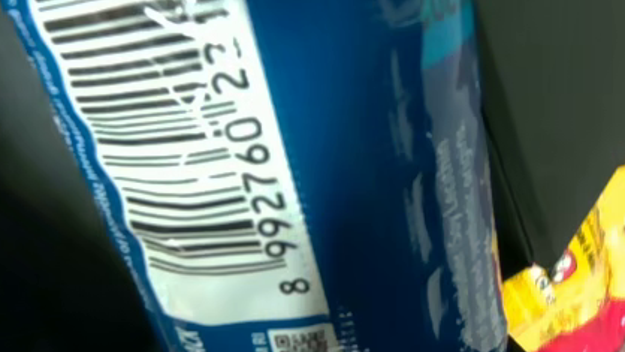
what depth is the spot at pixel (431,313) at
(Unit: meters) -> Roughly 0.064 m.
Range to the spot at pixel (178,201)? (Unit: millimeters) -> Around 59 mm.
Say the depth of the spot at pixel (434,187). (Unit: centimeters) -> It's 6.1 cm away.
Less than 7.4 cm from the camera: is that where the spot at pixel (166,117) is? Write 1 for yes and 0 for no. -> 1
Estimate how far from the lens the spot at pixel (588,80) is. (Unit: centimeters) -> 13.4 cm or so.
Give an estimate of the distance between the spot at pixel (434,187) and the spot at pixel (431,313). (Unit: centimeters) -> approx 1.7 cm
